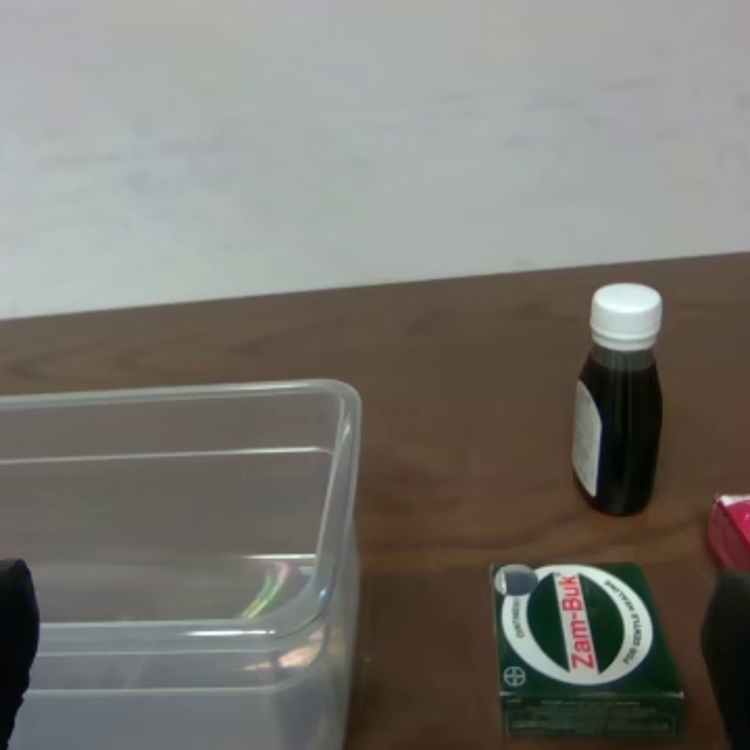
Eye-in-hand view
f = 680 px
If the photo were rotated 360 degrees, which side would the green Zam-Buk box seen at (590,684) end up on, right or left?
right
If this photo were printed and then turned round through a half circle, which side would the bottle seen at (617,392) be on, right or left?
left
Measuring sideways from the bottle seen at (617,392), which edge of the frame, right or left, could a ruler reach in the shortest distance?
right
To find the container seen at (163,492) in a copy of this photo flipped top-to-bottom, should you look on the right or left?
left
